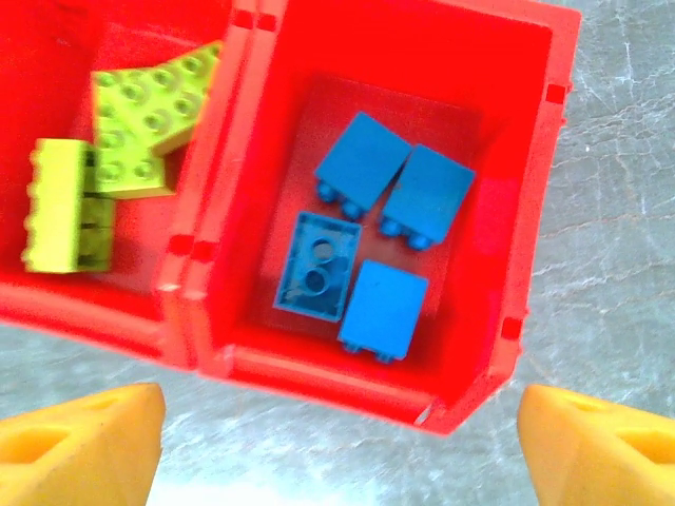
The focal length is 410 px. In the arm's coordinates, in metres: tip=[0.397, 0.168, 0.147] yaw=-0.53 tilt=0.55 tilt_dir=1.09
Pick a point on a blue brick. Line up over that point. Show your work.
Blue brick: at (324, 245)
Spot straight below the gripper: (349, 346)
Error right in the image ≈ -0.013 m
Error up in the image ≈ 0.048 m
Image right, in the arm's axes = (cos(yaw), sin(yaw)) = (cos(-0.53), sin(-0.53)) = (0.863, -0.506)
Image up, in the arm's axes = (-sin(yaw), cos(yaw)) = (0.506, 0.863)
Move = error right × image right + error up × image up = -0.013 × (0.863, -0.506) + 0.048 × (0.506, 0.863) = (0.013, 0.048) m
Goal = tip + move = (0.397, 0.168) + (0.013, 0.048) = (0.410, 0.216) m
Length of the move = √(0.013² + 0.048²) = 0.050 m
Lined up before moving (within 0.02 m)? 0.050 ≥ 0.02, so no
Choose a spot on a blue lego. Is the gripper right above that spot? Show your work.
Blue lego: at (387, 297)
Spot straight below the gripper: (349, 346)
Error right in the image ≈ 0.017 m
Error up in the image ≈ 0.023 m
Image right, in the arm's axes = (cos(yaw), sin(yaw)) = (cos(-0.53), sin(-0.53)) = (0.863, -0.506)
Image up, in the arm's axes = (-sin(yaw), cos(yaw)) = (0.506, 0.863)
Move = error right × image right + error up × image up = 0.017 × (0.863, -0.506) + 0.023 × (0.506, 0.863) = (0.026, 0.011) m
Goal = tip + move = (0.397, 0.168) + (0.026, 0.011) = (0.423, 0.179) m
Length of the move = √(0.026² + 0.011²) = 0.028 m
Lined up (within 0.02 m)? 0.028 ≥ 0.02, so no
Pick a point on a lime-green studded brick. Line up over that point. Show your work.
Lime-green studded brick: at (69, 221)
Spot straight below the gripper: (349, 346)
Error right in the image ≈ -0.132 m
Error up in the image ≈ 0.058 m
Image right, in the arm's axes = (cos(yaw), sin(yaw)) = (cos(-0.53), sin(-0.53)) = (0.863, -0.506)
Image up, in the arm's axes = (-sin(yaw), cos(yaw)) = (0.506, 0.863)
Move = error right × image right + error up × image up = -0.132 × (0.863, -0.506) + 0.058 × (0.506, 0.863) = (-0.085, 0.117) m
Goal = tip + move = (0.397, 0.168) + (-0.085, 0.117) = (0.312, 0.285) m
Length of the move = √((-0.085)² + 0.117²) = 0.145 m
Lined up before moving (within 0.02 m)? 0.145 ≥ 0.02, so no
